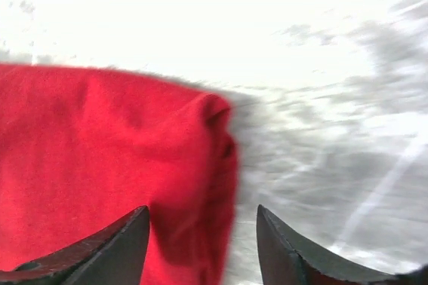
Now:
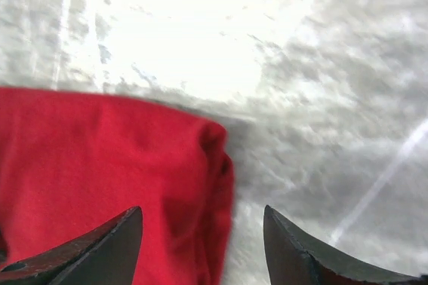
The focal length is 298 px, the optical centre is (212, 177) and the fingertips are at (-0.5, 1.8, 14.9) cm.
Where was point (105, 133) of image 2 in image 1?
[92, 111]
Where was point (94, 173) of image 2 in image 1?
[82, 158]
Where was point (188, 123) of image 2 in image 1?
[188, 96]
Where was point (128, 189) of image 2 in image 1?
[120, 175]
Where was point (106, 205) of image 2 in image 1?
[95, 194]
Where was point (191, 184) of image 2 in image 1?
[191, 167]
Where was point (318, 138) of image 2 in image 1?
[334, 113]
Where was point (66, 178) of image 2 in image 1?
[49, 163]
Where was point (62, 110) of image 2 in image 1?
[42, 86]
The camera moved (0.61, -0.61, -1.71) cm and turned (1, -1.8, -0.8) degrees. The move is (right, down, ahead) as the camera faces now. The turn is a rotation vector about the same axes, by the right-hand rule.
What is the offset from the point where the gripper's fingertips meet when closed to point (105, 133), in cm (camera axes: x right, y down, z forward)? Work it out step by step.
Same point in image 1: (92, 111)
Lens distortion: small
Corrected for the turn = (92, 111) rotated by (-1, 1.8, 0.8) degrees = (104, 116)
Parallax in y = 116 - 133 = -17 px
Pixels from centre = 116 - 177 = -61 px
Depth = (focal length · move down - pixels from centre · move ahead) / parallax = (298 · (-0.61) - (-61) · (-1.71)) / (-17) = (-181.78 - 104.31) / (-17) = -286.09 / (-17) = 16.8 cm
Right of the camera = (x - centre x) · depth / focal length = (105 - 212) · 16.8 / 298 = -6.0 cm
Down from the camera = (y - centre y) · depth / focal length = (133 - 177) · 16.8 / 298 = -2.5 cm
Offset = (right, down, depth) - fingertips = (-6.0, -2.5, 16.8) - (-0.5, 1.8, 14.9) = (-5.5, -4.3, 1.9) cm
Between the fingers? no
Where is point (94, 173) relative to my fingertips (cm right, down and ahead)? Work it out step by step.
Same point in image 1: (82, 158)
Lens distortion: small, but the point shifts too little to triangulate reliably
Estimated depth ≈ 18.3 cm
Right of the camera = (x - centre x) · depth / focal length = (94 - 212) · 18.3 / 298 = -7.2 cm
Down from the camera = (y - centre y) · depth / focal length = (173 - 177) · 18.3 / 298 = -0.2 cm
Offset = (right, down, depth) - fingertips = (-7.2, -0.2, 18.3) - (-0.5, 1.8, 14.9) = (-6.7, -2.0, 3.4) cm
Between the fingers? no
